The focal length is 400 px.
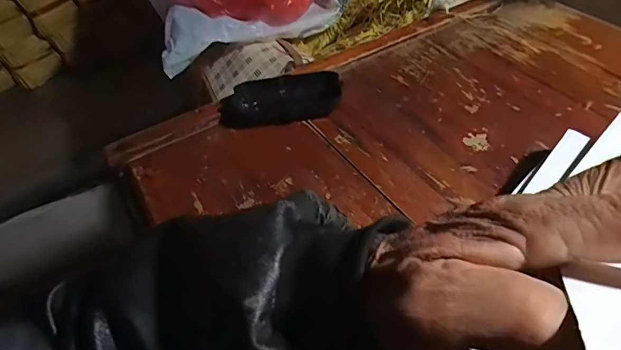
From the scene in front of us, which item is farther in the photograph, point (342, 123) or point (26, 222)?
point (26, 222)

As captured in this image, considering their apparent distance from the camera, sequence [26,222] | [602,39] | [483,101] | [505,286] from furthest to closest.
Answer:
[26,222] → [602,39] → [483,101] → [505,286]

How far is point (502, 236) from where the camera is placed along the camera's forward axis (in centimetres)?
12.8

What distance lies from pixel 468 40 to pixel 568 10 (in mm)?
158

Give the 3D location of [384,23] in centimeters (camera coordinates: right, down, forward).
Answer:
(10.1, -20.7, 54.8)

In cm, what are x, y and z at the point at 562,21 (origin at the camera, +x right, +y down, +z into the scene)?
(32.6, -19.8, 51.8)

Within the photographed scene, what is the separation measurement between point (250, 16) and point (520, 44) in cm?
35.1

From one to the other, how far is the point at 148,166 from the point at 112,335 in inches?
8.10

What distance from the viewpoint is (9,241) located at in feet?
3.357

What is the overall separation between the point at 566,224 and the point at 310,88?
1.102ft

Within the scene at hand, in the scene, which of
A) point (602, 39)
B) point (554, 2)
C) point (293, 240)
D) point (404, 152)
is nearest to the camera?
point (293, 240)

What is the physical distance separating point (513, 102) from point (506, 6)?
214 mm

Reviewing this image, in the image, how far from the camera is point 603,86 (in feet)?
1.404

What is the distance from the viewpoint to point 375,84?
45.8cm

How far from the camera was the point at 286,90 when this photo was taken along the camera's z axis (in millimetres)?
432

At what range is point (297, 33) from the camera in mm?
570

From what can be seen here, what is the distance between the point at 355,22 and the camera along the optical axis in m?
0.600

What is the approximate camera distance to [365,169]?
1.218 feet

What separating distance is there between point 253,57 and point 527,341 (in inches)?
20.21

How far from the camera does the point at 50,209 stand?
102.4 centimetres

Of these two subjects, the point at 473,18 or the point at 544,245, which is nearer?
the point at 544,245

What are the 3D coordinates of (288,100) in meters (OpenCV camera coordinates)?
(-0.024, -0.079, 0.428)
